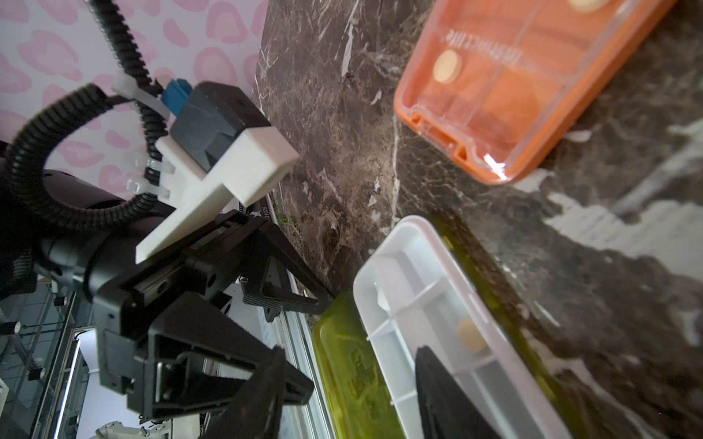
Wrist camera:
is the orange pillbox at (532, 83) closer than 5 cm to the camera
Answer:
no
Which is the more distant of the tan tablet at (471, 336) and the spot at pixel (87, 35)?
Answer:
The spot at pixel (87, 35) lies farther out.
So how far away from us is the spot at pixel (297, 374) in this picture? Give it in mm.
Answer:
That's 126 mm.
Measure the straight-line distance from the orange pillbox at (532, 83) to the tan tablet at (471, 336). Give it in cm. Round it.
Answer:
9 cm or so.
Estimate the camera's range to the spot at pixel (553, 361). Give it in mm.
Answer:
81 mm from the camera.
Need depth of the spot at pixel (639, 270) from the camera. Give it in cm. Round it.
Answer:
The camera is 7 cm from the spot at pixel (639, 270).
